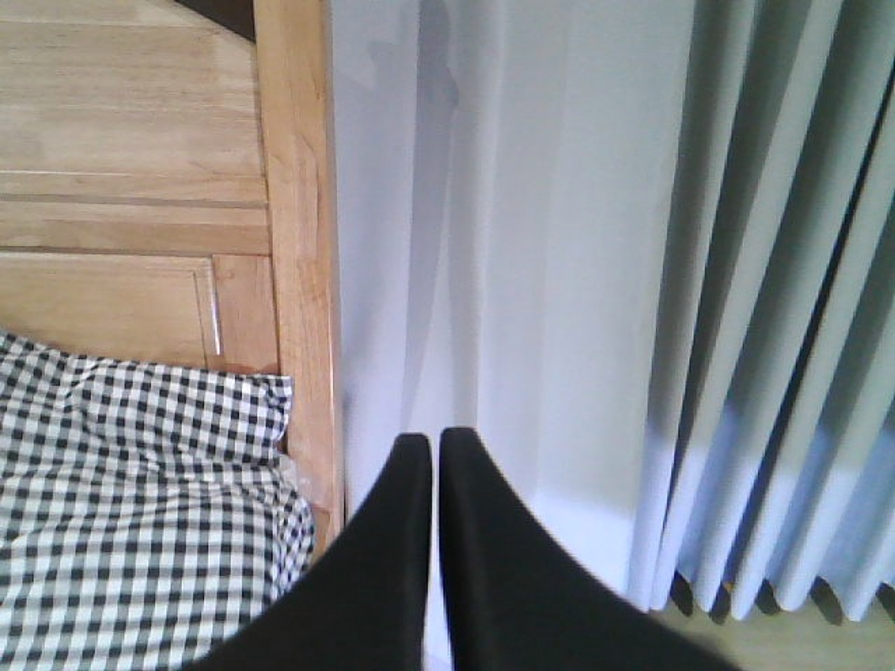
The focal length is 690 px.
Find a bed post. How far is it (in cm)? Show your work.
Location: (292, 211)
Opposite edges: (272, 279), (336, 275)
Span in pixels = √((336 - 272)² + (279 - 275)²) = 64 px
Actual span ≈ 6.9 cm
Depth = focal length · actual span / span in pixels = 690 · 6.9 / 64 = 74.4 cm
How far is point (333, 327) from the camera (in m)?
0.780
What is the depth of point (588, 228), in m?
0.834
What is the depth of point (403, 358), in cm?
91.9
